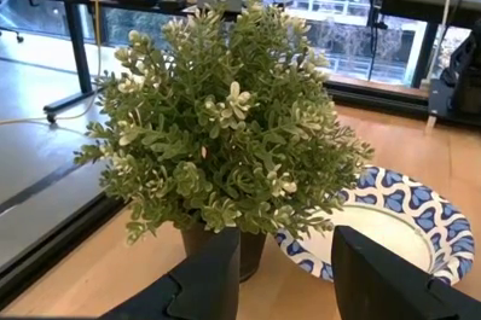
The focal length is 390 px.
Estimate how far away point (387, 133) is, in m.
0.614
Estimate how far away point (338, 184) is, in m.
0.270
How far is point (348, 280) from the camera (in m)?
0.090
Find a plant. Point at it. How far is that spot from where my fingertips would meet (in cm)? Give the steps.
Where the fingertips would meet: at (288, 243), depth ~ 11.0 cm
Plant: at (229, 151), depth ~ 23.7 cm
Ahead = object depth - fingertip depth = 23.7 - 11.0 = 12.7 cm
Right of the fingertips ~ -2.4 cm
Down from the fingertips ~ -3.3 cm
Distance = sqrt(ahead**2 + right**2 + down**2) = sqrt(12.7**2 + (-2.4)**2 + (-3.3)**2) = 13.3 cm
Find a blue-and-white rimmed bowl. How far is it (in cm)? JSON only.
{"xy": [400, 214], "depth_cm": 43.2}
